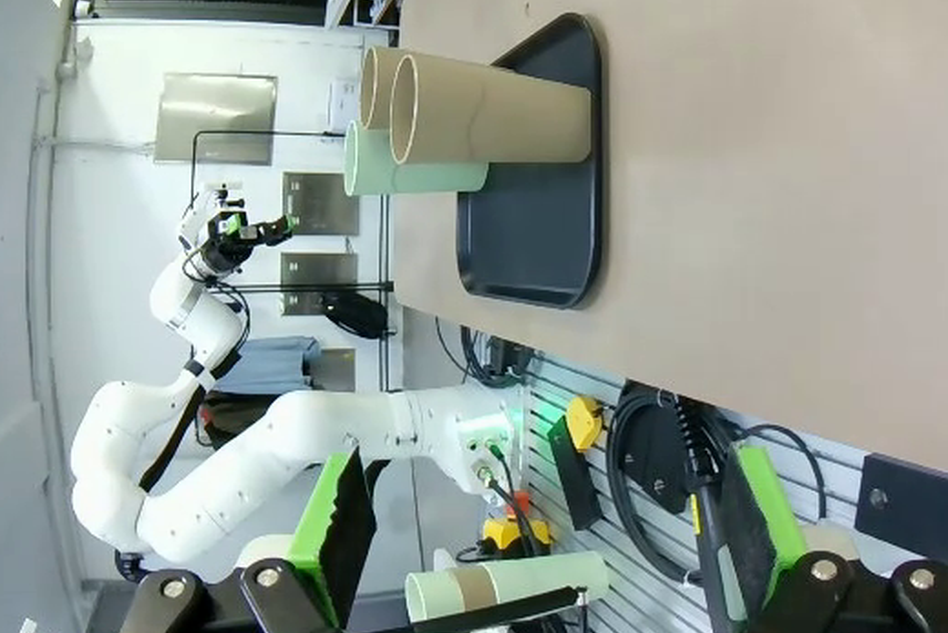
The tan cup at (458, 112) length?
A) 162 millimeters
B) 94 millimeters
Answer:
A
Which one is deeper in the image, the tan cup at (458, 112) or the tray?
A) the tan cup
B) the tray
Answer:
B
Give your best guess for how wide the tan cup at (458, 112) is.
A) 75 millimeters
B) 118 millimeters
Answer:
A
